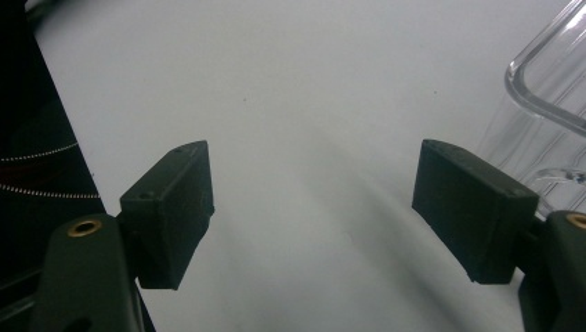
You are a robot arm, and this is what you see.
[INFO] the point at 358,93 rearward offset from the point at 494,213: 10.1cm
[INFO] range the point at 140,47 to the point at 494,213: 28.0cm
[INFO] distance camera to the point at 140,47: 25.5cm
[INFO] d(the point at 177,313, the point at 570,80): 21.8cm
